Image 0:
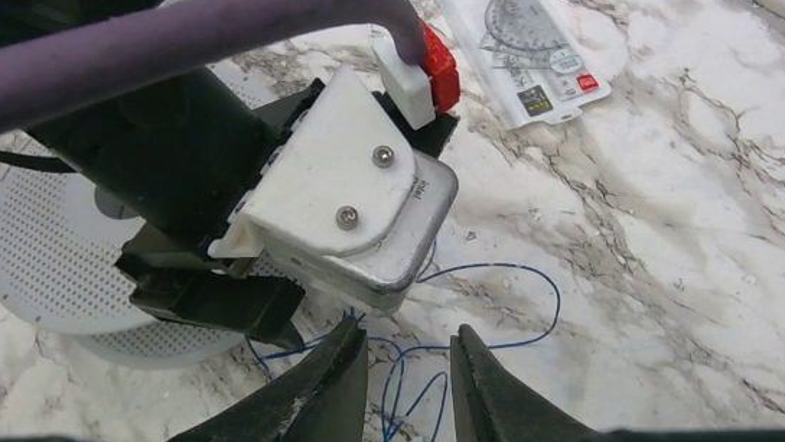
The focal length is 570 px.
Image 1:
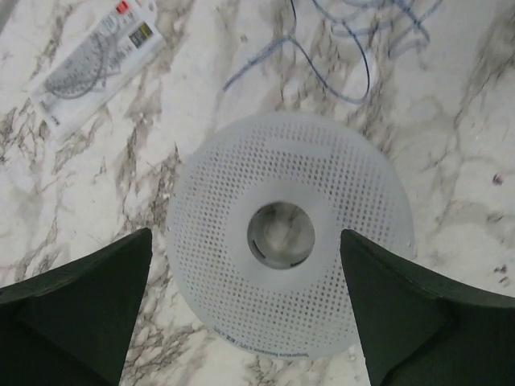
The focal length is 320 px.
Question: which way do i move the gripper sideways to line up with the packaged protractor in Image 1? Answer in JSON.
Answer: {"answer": "left"}

